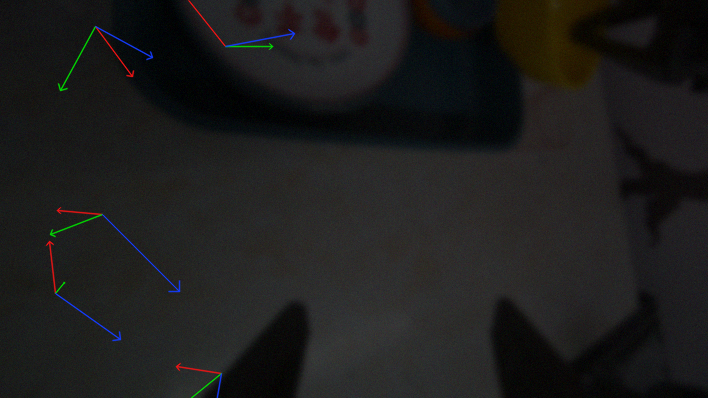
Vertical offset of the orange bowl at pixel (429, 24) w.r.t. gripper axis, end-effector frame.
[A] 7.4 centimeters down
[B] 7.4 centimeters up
B
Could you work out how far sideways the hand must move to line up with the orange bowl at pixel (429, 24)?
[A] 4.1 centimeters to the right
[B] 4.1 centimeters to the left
A
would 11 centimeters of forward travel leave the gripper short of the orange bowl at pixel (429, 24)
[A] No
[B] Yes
B
